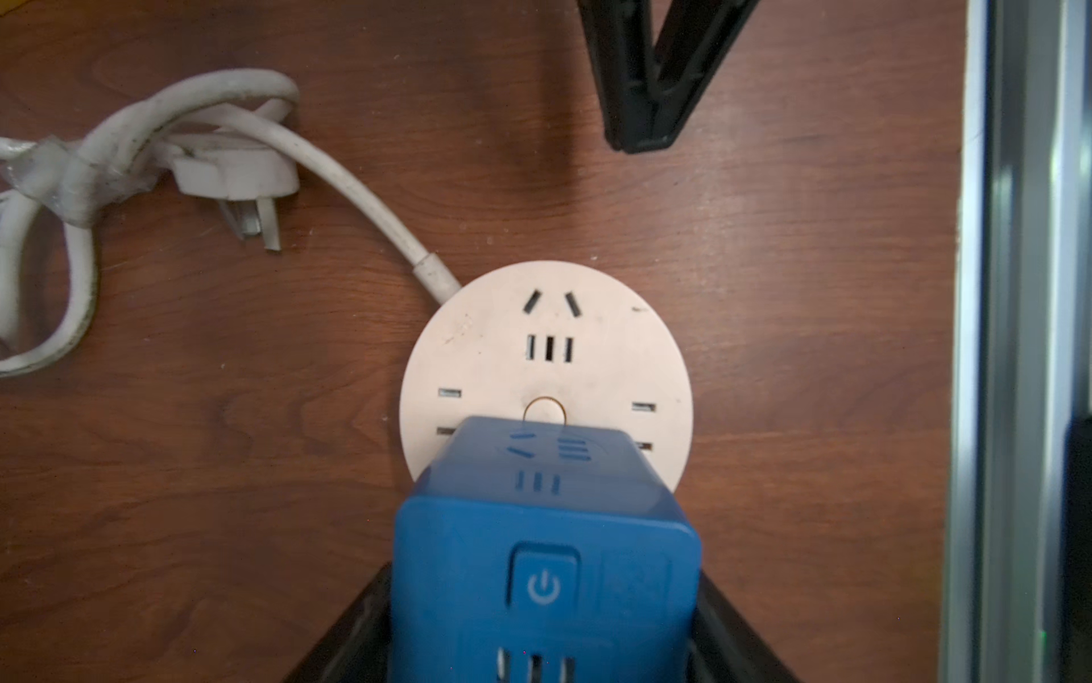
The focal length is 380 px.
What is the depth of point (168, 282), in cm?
15.7
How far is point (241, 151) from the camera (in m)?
0.135
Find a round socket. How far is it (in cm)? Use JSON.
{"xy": [491, 356], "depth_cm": 14.0}
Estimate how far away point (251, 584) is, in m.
0.166
